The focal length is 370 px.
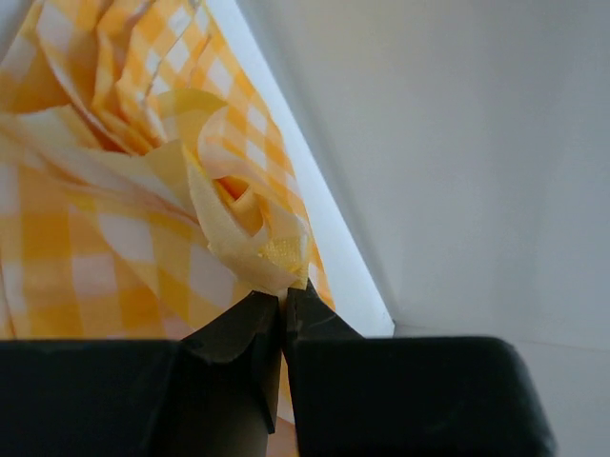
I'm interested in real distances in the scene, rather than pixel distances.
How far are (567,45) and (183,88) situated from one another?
33.1 cm

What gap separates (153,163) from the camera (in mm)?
185

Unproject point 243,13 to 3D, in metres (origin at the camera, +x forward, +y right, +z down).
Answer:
(0.369, -0.064, -0.220)

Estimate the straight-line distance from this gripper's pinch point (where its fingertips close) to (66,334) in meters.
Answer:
0.137

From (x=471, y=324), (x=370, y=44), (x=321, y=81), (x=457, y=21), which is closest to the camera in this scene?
(x=457, y=21)

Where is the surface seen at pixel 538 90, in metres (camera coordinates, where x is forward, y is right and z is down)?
(0.365, 0.228, -0.142)

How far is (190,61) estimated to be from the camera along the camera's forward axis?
0.969 ft

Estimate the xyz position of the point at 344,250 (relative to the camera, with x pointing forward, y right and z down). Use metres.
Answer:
(0.613, 0.061, 0.028)

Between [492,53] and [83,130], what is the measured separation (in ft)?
1.157

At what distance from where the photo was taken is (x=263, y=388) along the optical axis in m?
0.064

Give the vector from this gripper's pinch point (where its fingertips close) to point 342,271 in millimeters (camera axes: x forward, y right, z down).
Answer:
(456, 63, 45)

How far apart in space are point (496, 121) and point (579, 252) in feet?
0.880

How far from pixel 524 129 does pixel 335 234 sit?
284mm

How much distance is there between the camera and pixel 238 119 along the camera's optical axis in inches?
13.41

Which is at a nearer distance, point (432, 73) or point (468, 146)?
point (432, 73)

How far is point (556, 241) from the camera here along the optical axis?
526mm

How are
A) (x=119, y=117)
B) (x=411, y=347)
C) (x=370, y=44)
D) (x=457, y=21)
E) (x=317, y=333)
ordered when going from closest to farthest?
1. (x=411, y=347)
2. (x=317, y=333)
3. (x=119, y=117)
4. (x=457, y=21)
5. (x=370, y=44)

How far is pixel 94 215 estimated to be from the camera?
0.672ft

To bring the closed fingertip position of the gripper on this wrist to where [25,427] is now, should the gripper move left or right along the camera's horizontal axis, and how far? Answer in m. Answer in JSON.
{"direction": "left", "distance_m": 0.016}

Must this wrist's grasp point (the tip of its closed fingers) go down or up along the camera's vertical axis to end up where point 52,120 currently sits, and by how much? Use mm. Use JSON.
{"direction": "up", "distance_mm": 75}

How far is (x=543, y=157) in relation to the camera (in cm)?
42.3

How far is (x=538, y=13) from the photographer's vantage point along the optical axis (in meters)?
0.313

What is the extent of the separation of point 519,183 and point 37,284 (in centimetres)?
49.7

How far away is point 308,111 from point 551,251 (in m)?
0.411

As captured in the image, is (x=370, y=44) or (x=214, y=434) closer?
(x=214, y=434)

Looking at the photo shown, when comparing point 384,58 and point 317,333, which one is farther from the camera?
point 384,58

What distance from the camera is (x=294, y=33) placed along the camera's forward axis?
1.313 ft
